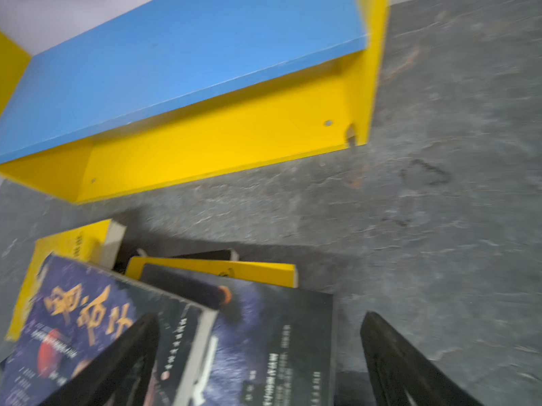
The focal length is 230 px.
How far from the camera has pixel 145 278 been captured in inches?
9.54

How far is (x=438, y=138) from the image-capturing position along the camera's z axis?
0.278 m

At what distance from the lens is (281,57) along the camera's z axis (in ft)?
0.637

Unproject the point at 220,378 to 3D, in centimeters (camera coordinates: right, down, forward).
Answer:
(-4.2, 13.5, 19.0)

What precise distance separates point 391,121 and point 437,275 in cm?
17.9

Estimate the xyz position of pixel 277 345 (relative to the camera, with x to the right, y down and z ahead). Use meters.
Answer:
(0.005, 0.110, 0.191)

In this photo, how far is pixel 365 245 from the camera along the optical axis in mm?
259

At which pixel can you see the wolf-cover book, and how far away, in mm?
[282, 337], 193 mm

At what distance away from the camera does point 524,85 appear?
0.274 metres

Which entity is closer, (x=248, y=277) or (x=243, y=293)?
(x=243, y=293)

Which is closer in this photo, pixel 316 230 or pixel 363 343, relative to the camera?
pixel 363 343

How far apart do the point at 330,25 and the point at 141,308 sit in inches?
11.47

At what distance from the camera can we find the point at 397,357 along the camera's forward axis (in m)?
0.075

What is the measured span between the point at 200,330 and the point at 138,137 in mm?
363

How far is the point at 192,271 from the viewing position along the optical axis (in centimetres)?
23.3

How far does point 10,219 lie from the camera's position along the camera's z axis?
45.9cm

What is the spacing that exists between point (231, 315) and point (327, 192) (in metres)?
0.174

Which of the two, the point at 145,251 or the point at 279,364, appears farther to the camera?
the point at 145,251
